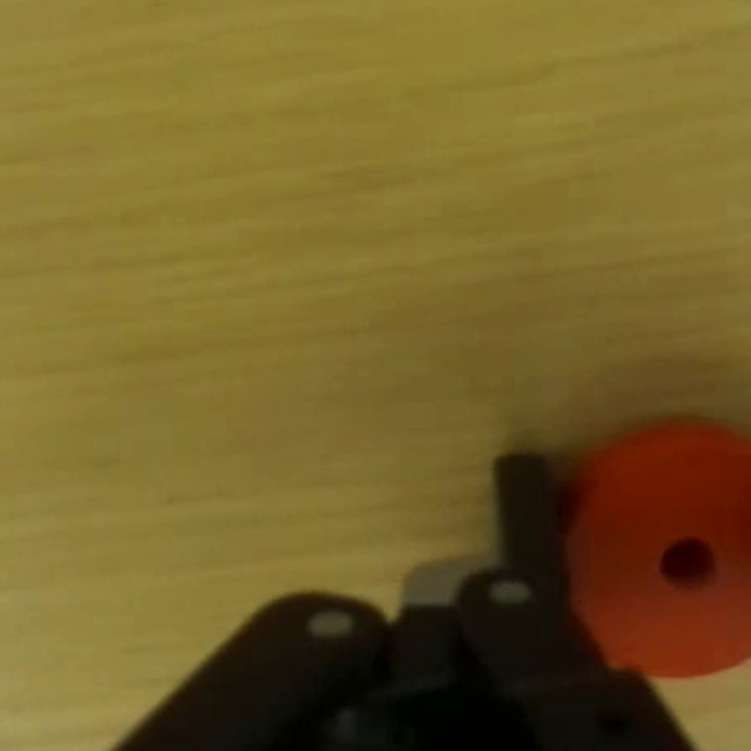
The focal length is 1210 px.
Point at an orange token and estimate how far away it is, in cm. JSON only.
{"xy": [685, 499], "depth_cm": 15.4}
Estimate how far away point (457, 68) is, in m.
0.15
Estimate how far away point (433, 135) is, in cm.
15.4
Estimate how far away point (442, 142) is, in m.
0.15
